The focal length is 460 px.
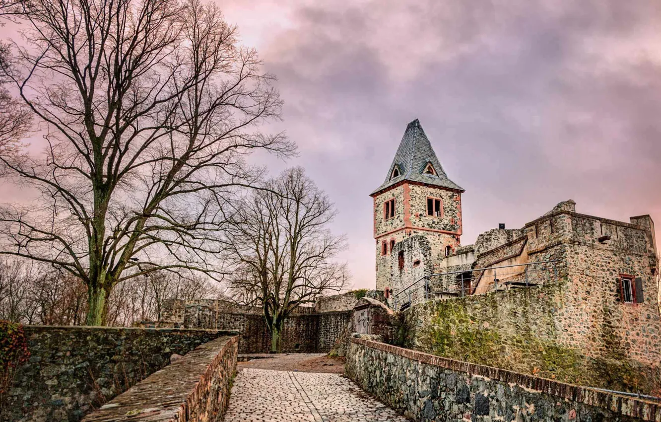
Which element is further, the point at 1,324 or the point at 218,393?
the point at 1,324

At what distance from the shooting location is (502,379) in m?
5.04

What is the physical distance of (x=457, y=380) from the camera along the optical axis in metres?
5.89

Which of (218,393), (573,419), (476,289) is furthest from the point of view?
(476,289)

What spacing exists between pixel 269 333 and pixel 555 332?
692 inches

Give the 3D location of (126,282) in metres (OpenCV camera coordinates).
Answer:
(-16.83, 5.92, 37.66)

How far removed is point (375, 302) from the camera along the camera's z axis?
15.5m

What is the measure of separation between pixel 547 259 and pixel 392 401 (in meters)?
12.4

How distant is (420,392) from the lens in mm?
6824

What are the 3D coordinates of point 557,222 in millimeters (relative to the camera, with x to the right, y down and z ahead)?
(8680, 447, 17469)

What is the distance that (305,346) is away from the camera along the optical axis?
2920 centimetres

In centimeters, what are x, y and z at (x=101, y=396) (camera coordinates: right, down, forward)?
(-389, 315, 774)

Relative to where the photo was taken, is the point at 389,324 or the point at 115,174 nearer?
the point at 115,174

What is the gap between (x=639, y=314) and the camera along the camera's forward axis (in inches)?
711

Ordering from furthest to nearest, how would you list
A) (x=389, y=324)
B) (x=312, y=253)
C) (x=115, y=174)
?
(x=312, y=253) > (x=389, y=324) > (x=115, y=174)

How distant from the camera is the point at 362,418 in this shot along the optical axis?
7.03 meters

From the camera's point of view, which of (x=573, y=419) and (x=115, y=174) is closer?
(x=573, y=419)

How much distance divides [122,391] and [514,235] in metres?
22.7

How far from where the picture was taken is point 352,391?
939 centimetres

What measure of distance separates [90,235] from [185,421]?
1001cm

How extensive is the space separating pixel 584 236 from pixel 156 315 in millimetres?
34356

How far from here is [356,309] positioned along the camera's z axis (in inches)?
653

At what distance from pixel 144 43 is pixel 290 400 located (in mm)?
10745
